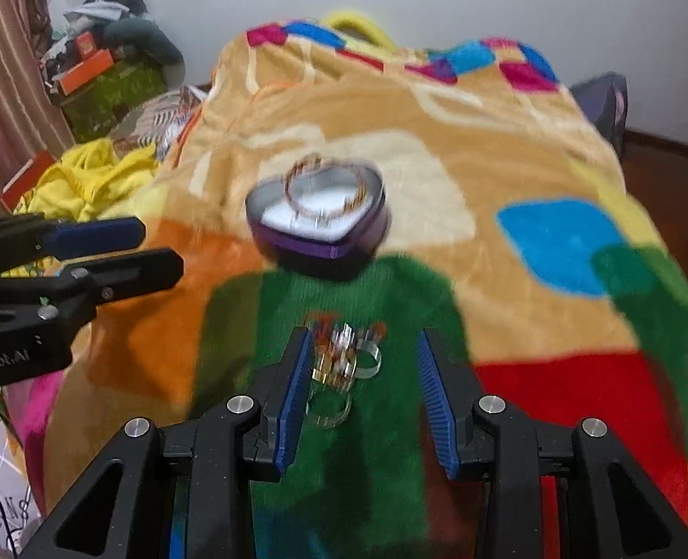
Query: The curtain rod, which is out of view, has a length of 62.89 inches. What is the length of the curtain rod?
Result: The curtain rod is 62.89 inches long.
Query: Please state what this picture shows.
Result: The picture shows black robotic gripper fingers with blue pads in front of a small pile of jewellery and an open heart-shaped container on a multicoloured blanket.
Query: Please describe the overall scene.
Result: A blanket with large patches of tan, green, red, orange and blue is spread across a surface, with a small pile of jewellery and an open heart-shaped container resting on it. Black robotic gripper parts with blue pads reach in from the bottom and left edges. A yellow cloth and assorted items are piled at the left, and a plain pale wall stands in the background.
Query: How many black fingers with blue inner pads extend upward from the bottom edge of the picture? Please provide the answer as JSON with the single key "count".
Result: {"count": 2}
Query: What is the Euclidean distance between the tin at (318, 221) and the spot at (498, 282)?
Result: Roughly 4.8 in in a straight line.
